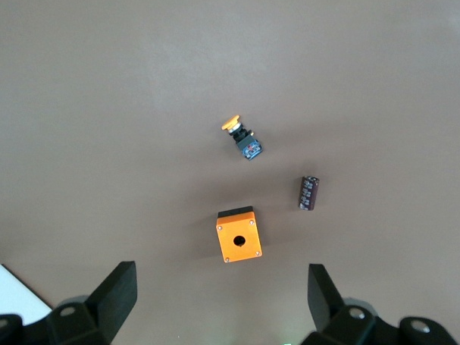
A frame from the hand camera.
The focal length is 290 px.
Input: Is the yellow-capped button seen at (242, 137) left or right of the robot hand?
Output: right
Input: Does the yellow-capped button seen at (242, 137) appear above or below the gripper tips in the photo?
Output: above
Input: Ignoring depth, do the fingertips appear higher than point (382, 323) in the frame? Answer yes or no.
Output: yes
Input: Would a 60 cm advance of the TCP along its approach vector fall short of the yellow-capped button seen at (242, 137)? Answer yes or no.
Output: no
